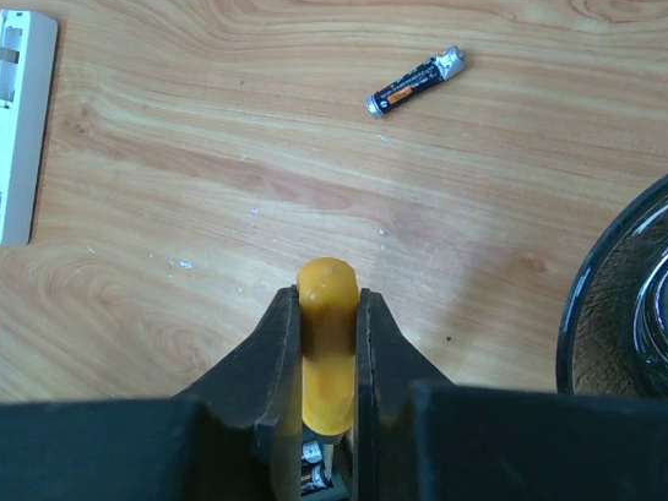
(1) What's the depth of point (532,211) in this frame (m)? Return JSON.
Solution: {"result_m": 0.199}
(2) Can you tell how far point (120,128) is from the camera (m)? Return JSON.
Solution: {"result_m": 0.306}
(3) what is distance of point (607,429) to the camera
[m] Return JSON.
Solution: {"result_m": 0.034}
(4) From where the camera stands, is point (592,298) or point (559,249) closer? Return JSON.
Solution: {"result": "point (592,298)"}
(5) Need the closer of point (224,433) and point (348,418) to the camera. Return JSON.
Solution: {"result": "point (224,433)"}
